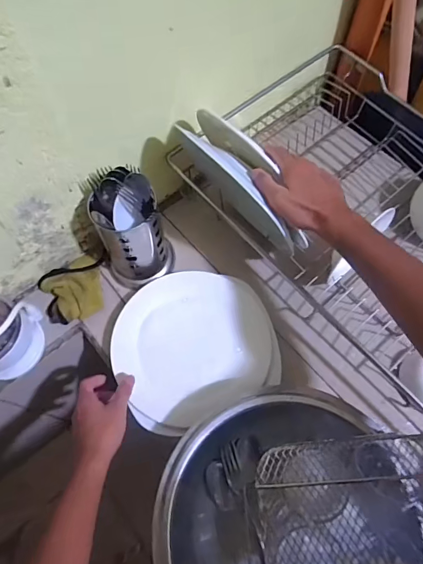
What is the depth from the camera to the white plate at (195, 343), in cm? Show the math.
Edges: (115, 375), (260, 299)
Actual size parallel to the image plane ~ 26.3 cm
Size in pixels = sqrt((260 - 115)**2 + (375 - 299)**2) = 164 px
Focal length ~ 390 px
Depth = focal length * actual size / size in pixels = 390 * 26.3 / 164 = 62.5 cm
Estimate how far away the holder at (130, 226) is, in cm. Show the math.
Edges: (103, 169), (148, 282)
Actual size parallel to the image plane ~ 19.6 cm
Size in pixels = sqrt((148 - 103)**2 + (282 - 169)**2) = 122 px
Depth = focal length * actual size / size in pixels = 390 * 19.6 / 122 = 62.7 cm
